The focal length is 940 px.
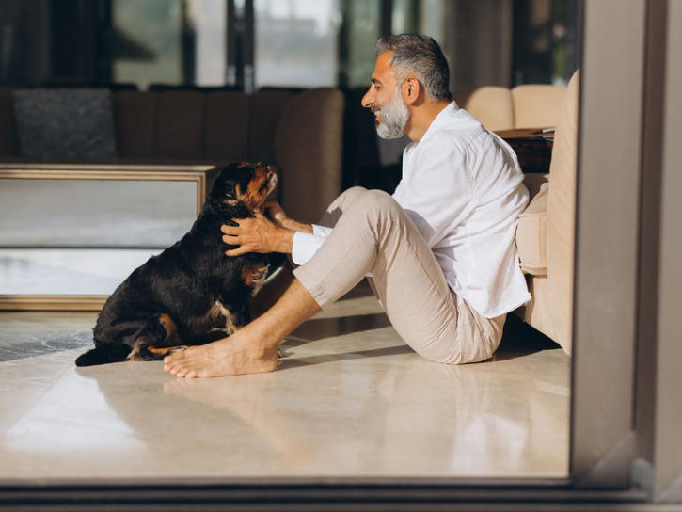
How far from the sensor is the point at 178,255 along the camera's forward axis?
3.03 meters

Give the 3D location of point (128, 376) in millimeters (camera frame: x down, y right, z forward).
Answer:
(366, -644, 2880)

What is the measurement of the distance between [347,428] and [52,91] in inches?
138

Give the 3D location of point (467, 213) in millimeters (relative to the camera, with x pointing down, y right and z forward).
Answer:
(-132, 391, 2901)

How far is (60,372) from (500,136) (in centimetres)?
183

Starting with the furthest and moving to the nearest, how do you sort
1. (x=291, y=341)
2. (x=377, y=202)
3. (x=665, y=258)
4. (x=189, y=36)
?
(x=189, y=36) > (x=291, y=341) > (x=377, y=202) > (x=665, y=258)

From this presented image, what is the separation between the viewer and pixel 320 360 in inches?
124

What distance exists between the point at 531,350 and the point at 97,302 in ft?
5.70

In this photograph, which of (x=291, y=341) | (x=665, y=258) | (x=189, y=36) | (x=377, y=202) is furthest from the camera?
(x=189, y=36)

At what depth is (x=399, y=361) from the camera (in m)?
3.12

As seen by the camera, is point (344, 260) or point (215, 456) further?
point (344, 260)

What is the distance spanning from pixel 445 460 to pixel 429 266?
0.83 m

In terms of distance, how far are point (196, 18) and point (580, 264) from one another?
8888mm

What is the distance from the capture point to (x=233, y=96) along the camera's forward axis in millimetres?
5337

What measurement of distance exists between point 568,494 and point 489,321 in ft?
3.66

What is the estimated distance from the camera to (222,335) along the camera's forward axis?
3234 millimetres

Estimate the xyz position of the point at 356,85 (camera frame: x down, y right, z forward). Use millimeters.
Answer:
(-1891, 167, 10434)

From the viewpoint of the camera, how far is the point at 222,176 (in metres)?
2.97

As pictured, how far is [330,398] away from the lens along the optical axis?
2.64 m

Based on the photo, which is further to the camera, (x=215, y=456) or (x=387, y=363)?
(x=387, y=363)

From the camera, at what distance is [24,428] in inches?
91.8

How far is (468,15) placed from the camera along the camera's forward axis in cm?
1044

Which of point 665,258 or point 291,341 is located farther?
point 291,341
